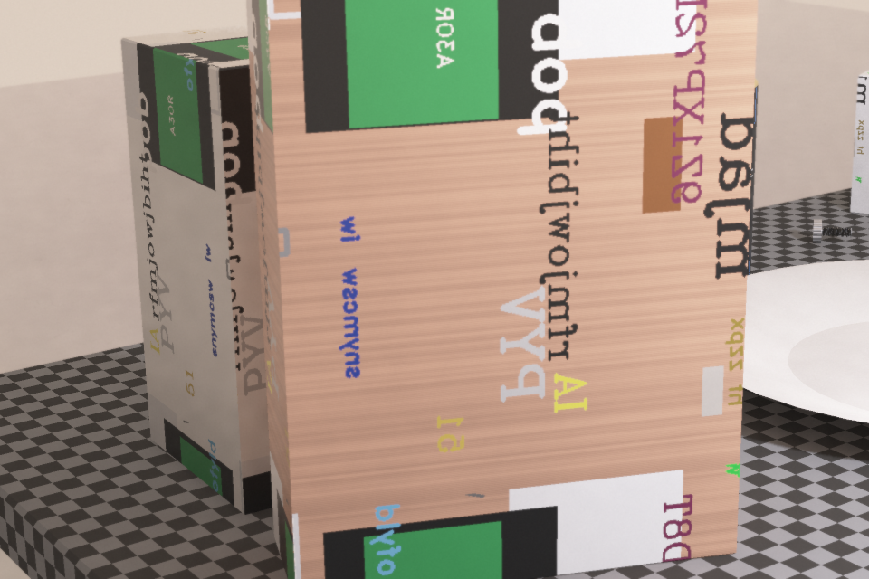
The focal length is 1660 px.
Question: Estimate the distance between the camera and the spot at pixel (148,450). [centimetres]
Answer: Relative to the camera, the spot at pixel (148,450) sits at a depth of 70.8 cm.

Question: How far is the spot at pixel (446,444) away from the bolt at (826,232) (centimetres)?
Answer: distance from the spot at pixel (446,444) to the bolt at (826,232) is roughly 49.0 cm

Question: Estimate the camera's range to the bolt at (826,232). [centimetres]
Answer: The distance from the camera to the bolt at (826,232) comes out to 99.0 cm.

